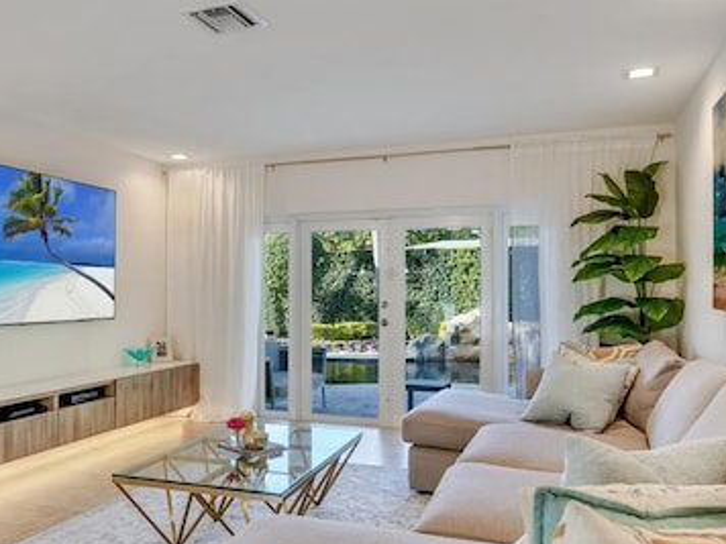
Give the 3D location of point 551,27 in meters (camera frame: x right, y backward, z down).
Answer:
(0.86, -2.98, -1.14)

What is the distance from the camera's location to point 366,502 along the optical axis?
3456 millimetres

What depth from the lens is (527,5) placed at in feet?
8.95

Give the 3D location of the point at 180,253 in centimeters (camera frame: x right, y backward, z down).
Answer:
(-177, -585, -18)

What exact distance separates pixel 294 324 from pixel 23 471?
2581mm

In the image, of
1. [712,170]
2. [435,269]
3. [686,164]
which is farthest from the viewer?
[435,269]

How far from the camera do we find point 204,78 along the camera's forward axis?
3.50 m

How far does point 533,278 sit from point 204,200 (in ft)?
9.84

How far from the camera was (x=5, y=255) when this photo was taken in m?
4.07

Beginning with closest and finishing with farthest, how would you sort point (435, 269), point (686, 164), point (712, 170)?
point (712, 170) → point (686, 164) → point (435, 269)

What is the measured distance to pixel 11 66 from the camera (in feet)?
10.6

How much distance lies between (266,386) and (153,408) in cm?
109

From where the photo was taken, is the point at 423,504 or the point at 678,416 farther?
the point at 423,504

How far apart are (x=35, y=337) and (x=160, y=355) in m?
1.41

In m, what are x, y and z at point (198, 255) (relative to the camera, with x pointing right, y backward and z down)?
(-1.56, -5.73, -0.15)

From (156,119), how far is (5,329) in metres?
1.82

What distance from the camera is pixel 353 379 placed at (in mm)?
5627

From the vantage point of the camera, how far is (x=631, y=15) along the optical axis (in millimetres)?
2874

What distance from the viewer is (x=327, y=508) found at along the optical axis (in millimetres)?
3335

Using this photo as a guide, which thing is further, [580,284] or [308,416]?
[308,416]

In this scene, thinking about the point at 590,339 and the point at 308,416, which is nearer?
the point at 590,339

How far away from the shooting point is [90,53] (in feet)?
10.2

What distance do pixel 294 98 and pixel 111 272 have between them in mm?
2352
